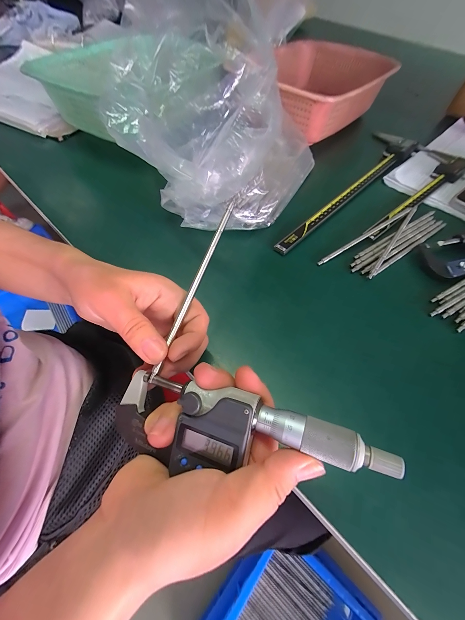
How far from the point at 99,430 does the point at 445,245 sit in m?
0.44

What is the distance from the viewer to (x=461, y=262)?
0.27 m

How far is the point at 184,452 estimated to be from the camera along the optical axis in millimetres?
136

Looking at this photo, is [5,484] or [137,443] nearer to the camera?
[137,443]

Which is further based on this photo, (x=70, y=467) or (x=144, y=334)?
(x=70, y=467)

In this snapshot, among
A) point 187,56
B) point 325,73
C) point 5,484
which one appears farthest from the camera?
point 325,73

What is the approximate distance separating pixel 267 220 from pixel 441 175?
0.951 feet

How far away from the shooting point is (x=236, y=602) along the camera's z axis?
0.52 meters

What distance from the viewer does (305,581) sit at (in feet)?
1.77

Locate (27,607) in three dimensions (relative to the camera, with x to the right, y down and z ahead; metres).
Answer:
(-0.099, 0.144, 0.117)

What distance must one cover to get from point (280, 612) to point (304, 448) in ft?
2.31

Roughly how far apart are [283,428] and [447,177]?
455mm

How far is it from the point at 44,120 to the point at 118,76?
0.720ft

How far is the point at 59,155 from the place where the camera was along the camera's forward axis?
0.38 m

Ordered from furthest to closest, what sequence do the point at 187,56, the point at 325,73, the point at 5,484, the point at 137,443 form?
1. the point at 325,73
2. the point at 187,56
3. the point at 5,484
4. the point at 137,443

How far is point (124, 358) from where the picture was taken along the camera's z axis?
31.4 cm

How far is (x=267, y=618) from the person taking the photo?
0.52 m

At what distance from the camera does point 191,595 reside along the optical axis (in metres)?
0.62

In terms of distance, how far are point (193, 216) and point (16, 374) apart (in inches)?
9.61

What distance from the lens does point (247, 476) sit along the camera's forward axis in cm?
11.8

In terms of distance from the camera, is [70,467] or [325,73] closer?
[70,467]

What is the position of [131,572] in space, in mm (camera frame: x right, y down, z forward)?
(-42, 108, 100)

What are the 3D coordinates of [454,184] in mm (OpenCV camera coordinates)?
(330, -187, 360)
